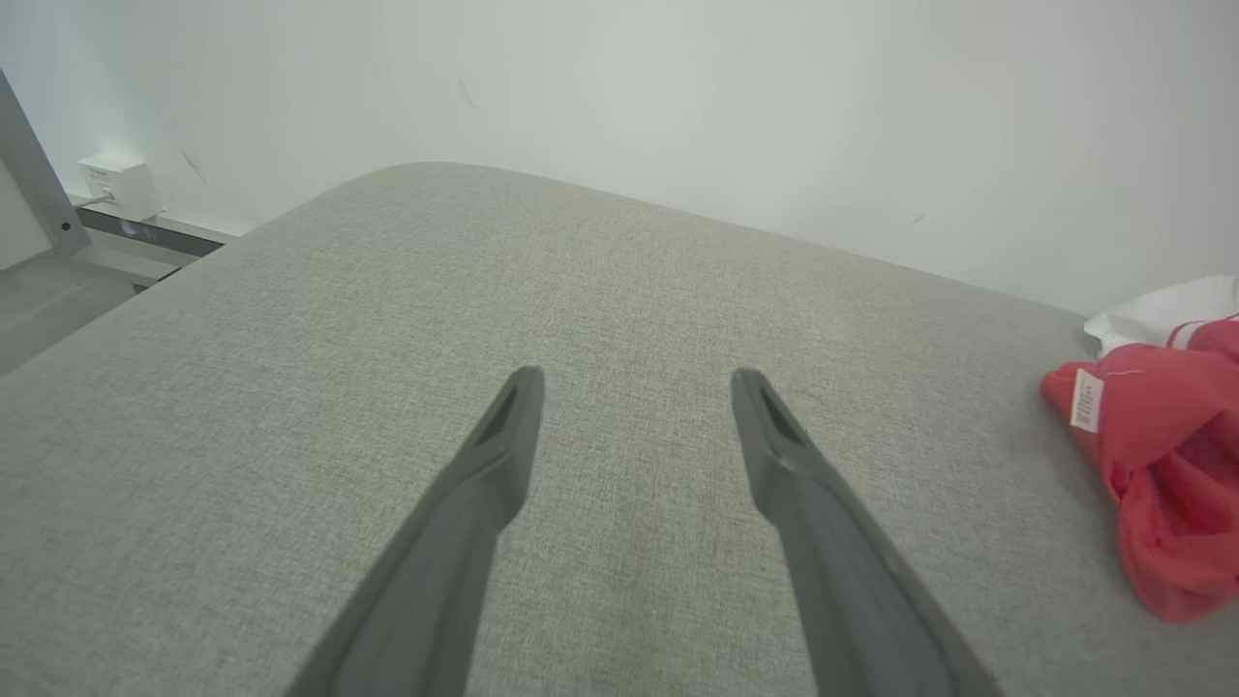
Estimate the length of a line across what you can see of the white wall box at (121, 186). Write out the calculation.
Actual size: about 10.6 cm
Endpoints: (108, 153), (135, 220)
Size in the image = sqrt((135 - 108)^2 + (220 - 153)^2) = 72 px
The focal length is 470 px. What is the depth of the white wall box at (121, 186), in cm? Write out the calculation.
Depth = focal length * actual size / size in the image = 470 * 10.6 / 72 = 69.2 cm
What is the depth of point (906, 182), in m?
0.55
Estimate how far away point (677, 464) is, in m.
0.20
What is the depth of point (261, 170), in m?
0.68
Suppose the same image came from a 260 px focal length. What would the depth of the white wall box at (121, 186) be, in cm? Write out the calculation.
Depth = focal length * actual size / size in the image = 260 * 10.6 / 72 = 38.3 cm
